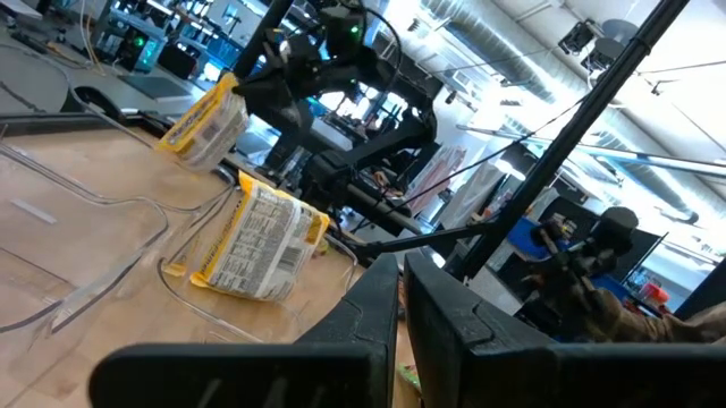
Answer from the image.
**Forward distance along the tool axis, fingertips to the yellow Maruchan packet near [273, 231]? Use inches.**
9.8 inches

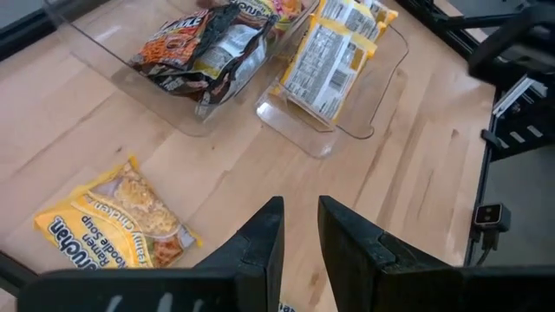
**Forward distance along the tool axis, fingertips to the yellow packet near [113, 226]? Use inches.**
6.0 inches

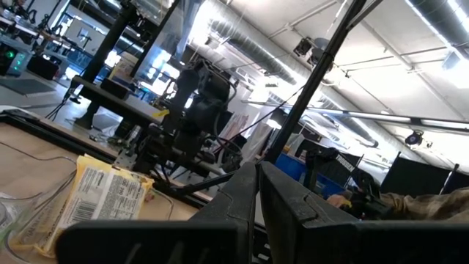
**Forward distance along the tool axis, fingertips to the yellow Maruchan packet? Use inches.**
8.2 inches

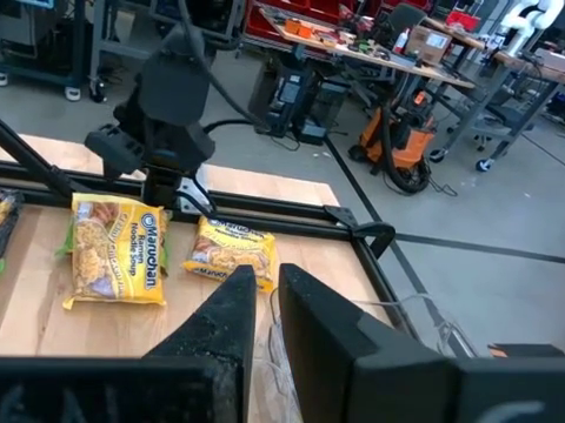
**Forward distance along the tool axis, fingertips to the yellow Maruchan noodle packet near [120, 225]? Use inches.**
14.0 inches

